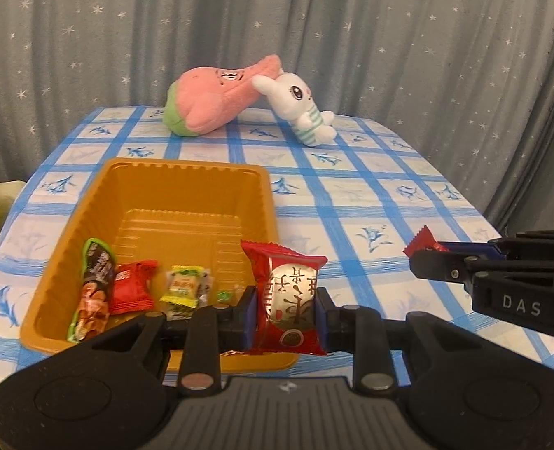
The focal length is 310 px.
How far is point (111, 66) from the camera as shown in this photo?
0.638 meters

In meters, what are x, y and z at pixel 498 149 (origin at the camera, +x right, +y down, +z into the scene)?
(0.910, -0.308, 0.997)

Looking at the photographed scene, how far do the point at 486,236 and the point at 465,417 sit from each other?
54.5cm

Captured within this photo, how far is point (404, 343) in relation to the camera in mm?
89

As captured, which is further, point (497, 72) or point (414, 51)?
point (497, 72)

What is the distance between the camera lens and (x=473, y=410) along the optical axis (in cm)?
4.4

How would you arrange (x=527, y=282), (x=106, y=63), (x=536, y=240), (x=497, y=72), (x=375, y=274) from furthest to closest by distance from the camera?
(x=497, y=72)
(x=106, y=63)
(x=375, y=274)
(x=536, y=240)
(x=527, y=282)

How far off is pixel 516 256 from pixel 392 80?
850mm

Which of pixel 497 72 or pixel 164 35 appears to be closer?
pixel 164 35

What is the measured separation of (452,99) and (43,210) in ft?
4.087

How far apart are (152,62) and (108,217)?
1.805 ft

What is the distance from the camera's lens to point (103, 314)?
235mm

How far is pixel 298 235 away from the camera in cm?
40.1

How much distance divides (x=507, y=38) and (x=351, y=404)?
4.324 feet

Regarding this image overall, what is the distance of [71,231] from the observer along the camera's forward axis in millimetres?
252

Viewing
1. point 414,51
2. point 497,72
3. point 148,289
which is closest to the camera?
point 148,289

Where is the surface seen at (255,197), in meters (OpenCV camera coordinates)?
(-0.026, -0.034, 0.372)

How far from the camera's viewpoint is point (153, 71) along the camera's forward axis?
689 mm

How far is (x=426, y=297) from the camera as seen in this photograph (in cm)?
34.1

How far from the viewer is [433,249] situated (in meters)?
0.183

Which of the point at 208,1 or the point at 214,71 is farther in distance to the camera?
the point at 208,1

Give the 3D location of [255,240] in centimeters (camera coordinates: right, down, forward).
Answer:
(-2.4, 1.7, 33.2)

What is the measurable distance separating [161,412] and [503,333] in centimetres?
41.4
